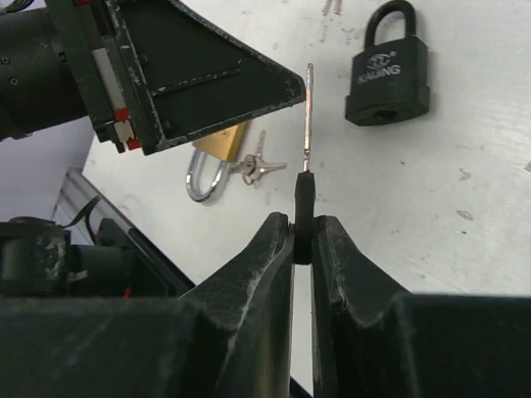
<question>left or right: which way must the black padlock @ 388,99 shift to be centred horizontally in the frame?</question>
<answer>left</answer>
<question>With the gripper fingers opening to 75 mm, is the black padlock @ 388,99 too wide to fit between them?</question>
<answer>no</answer>
